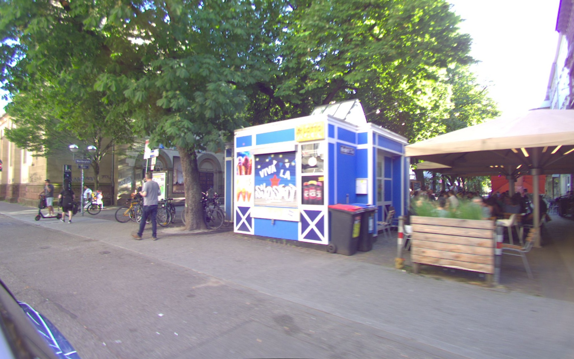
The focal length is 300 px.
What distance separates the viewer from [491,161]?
11424mm

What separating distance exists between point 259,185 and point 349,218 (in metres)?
2.77

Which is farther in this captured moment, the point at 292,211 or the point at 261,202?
the point at 261,202

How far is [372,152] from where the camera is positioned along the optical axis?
25.7ft

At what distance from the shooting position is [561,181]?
106ft

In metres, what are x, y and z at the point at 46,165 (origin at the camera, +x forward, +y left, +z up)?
(20.57, 16.27, 0.84)

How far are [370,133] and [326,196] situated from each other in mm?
2294

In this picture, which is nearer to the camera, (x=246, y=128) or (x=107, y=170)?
(x=246, y=128)

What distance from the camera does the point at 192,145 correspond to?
829cm

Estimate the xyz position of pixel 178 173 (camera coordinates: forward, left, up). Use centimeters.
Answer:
(2734, 954, 48)

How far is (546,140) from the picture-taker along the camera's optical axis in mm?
5529

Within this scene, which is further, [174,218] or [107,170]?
[107,170]

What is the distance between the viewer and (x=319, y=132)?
6.94 metres

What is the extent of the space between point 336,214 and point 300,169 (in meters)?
1.43

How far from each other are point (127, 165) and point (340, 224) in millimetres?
22091

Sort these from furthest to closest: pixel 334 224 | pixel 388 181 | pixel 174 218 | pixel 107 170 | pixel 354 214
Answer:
pixel 107 170 → pixel 174 218 → pixel 388 181 → pixel 334 224 → pixel 354 214

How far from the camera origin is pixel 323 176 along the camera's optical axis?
6901 mm

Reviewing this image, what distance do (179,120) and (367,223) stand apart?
5.37m

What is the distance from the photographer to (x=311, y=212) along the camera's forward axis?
7.06 m

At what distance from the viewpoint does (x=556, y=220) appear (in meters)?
8.84

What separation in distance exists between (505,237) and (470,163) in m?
8.35

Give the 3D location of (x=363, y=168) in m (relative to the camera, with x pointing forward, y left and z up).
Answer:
(8.02, -2.17, 0.27)

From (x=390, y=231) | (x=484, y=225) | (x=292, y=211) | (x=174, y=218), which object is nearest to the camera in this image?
(x=484, y=225)
